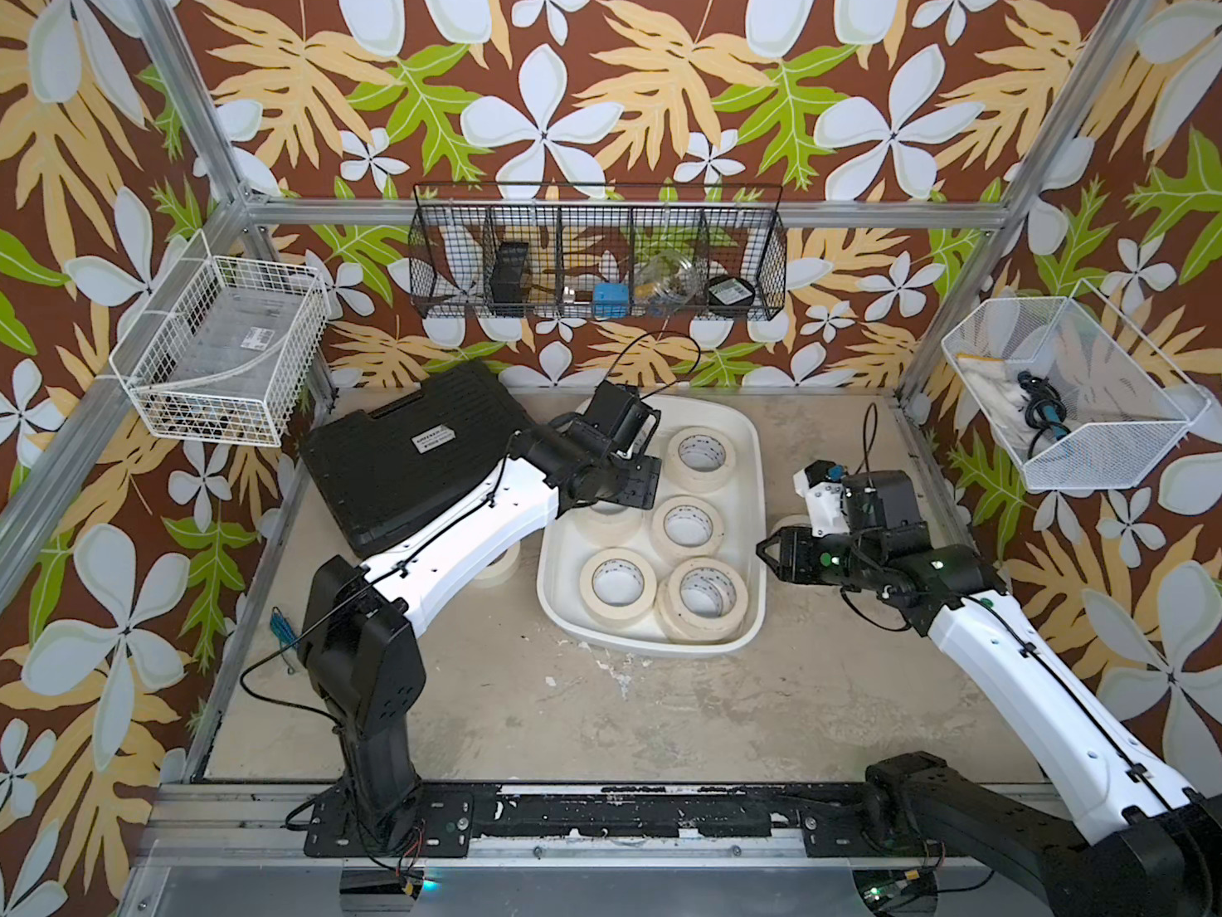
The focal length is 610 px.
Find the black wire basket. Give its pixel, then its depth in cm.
(718, 251), 100.4 cm
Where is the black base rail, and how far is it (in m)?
(766, 821), 0.758 m
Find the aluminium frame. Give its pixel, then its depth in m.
(303, 870), 0.721 m
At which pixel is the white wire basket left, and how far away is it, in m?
(228, 349), 0.802 m
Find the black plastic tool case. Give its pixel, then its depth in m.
(447, 432), 1.068 m
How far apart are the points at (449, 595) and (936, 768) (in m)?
0.558
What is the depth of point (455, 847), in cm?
73.6
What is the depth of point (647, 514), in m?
1.015
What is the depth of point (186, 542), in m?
0.823
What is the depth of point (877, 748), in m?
0.814
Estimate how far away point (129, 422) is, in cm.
73.1
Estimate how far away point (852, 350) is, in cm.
120.2
